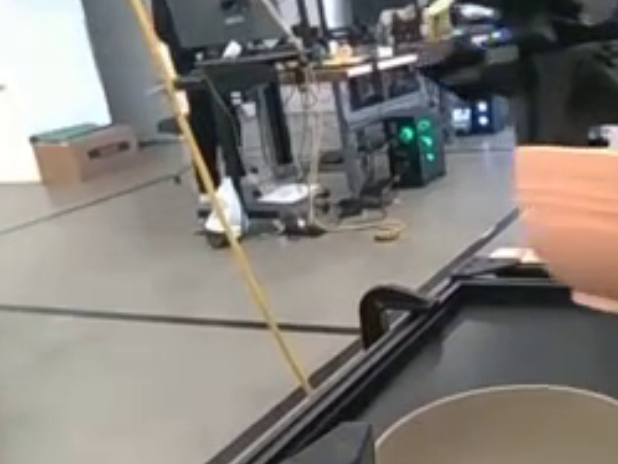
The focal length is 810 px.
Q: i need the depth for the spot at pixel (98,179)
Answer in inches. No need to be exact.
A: approx. 284in
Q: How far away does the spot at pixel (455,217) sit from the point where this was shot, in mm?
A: approx. 4968mm
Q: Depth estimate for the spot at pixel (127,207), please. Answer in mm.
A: approx. 6525mm
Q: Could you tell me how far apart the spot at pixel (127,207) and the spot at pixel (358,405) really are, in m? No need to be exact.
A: approx. 6.04m
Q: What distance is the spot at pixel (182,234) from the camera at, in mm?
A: approx. 5486mm
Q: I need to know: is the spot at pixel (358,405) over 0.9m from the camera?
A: no
